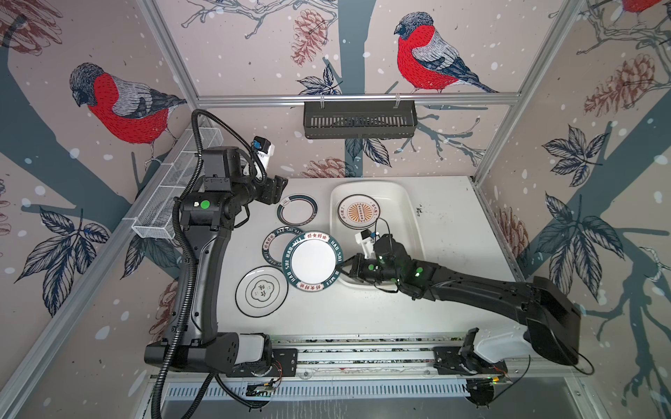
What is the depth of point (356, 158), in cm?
119.5
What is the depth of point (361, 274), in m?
0.672
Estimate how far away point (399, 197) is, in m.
1.110
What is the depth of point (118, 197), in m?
0.657
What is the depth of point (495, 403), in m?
0.685
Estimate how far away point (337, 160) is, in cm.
120.8
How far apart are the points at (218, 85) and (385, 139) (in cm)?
68.2
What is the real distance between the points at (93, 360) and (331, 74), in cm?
103.3
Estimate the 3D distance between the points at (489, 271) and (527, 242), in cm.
17.7
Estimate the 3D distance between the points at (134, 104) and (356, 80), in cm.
69.0
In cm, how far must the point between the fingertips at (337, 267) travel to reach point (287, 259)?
14.8
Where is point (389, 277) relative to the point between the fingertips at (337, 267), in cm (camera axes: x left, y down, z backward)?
-13.5, -0.4, 11.1
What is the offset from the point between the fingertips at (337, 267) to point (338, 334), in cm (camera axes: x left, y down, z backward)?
-0.2, 23.0, -6.0
